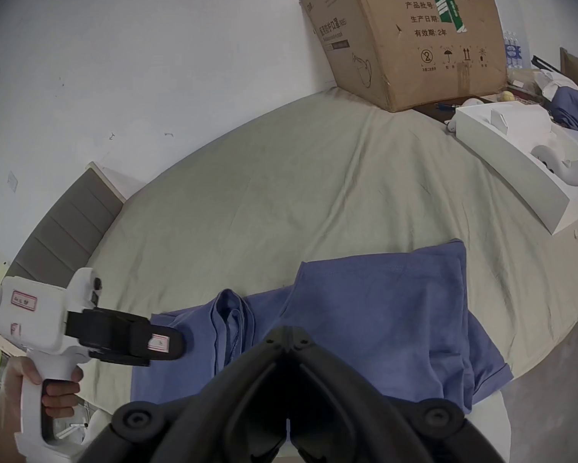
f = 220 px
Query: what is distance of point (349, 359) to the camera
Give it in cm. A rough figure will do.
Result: 15 centimeters
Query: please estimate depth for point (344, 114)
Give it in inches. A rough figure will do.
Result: 23 inches
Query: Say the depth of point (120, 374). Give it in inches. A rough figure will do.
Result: 10 inches
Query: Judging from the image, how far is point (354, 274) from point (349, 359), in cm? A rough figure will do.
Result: 8 centimeters
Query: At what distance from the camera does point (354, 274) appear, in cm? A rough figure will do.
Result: 19 centimeters
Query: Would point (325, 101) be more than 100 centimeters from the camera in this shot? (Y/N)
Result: N
